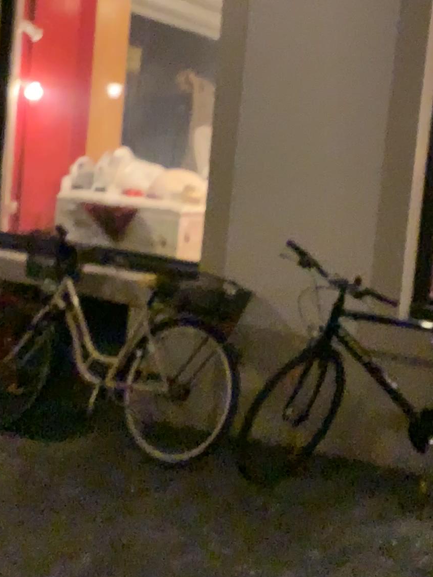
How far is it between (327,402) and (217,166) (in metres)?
1.36

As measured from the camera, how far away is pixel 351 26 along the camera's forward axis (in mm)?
3900

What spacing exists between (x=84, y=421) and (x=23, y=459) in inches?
25.6

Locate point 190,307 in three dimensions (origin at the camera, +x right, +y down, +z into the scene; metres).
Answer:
(-0.13, 0.09, 4.19)

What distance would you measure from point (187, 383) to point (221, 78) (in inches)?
64.9

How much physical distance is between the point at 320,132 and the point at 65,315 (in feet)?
5.78

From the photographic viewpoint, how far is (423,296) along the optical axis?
373cm

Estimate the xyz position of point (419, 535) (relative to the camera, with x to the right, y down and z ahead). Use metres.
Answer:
(0.81, 0.98, 3.30)

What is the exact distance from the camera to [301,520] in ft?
11.4

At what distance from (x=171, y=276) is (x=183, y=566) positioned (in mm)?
1794

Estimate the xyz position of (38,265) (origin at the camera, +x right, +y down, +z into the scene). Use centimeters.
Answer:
(-102, -14, 479)

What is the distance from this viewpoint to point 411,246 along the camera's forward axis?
377 cm

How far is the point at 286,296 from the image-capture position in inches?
164

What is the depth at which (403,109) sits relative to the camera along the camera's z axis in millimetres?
3775

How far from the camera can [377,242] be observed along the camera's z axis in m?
3.94

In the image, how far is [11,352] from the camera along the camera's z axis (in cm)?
468

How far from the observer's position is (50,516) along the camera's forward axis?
3.52 meters
